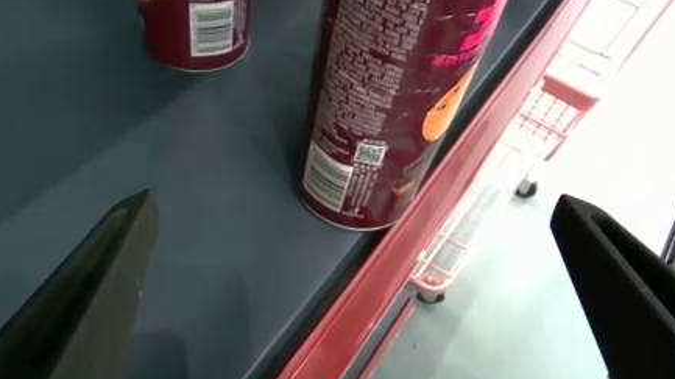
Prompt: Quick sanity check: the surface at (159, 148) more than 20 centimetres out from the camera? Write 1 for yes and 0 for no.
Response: 1

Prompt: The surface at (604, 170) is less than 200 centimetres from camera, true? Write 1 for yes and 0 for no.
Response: 1

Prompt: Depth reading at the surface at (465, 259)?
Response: 139.0 centimetres

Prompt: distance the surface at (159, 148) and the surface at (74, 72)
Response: 8.0 centimetres

